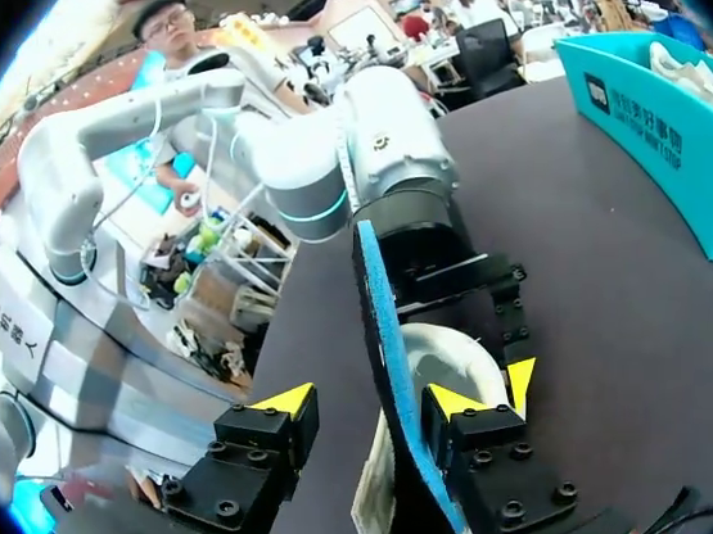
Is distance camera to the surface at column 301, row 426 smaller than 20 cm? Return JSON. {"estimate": true}
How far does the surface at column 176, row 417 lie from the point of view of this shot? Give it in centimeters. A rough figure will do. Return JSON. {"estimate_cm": 47}
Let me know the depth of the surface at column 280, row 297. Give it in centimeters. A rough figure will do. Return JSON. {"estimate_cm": 52}
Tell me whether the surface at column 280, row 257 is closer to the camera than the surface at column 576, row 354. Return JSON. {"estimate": false}
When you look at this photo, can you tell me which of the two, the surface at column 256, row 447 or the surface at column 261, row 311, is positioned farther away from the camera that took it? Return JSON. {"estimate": "surface at column 261, row 311"}
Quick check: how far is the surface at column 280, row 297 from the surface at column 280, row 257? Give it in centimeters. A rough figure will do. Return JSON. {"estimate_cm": 182}
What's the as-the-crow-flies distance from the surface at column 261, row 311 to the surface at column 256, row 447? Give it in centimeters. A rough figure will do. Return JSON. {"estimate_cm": 189}
